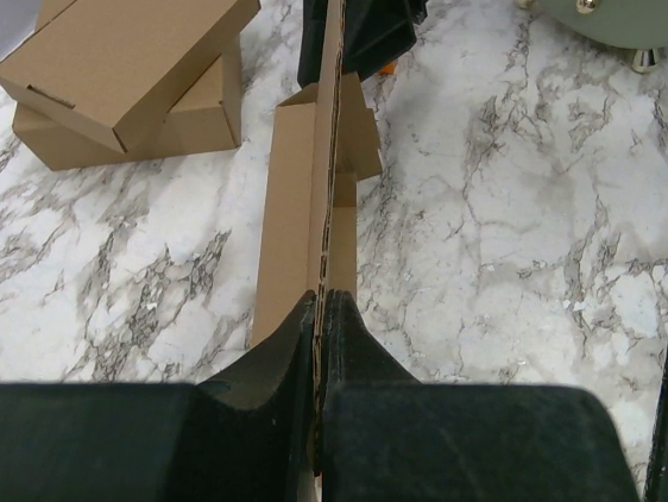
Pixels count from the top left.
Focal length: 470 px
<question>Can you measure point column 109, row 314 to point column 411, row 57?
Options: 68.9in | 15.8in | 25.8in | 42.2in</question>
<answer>15.8in</answer>
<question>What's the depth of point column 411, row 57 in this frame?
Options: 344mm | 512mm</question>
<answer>512mm</answer>
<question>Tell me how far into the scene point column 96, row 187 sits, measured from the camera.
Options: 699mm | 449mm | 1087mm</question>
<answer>449mm</answer>
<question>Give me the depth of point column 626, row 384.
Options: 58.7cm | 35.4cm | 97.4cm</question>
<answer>35.4cm</answer>
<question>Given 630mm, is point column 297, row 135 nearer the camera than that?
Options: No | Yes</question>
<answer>Yes</answer>
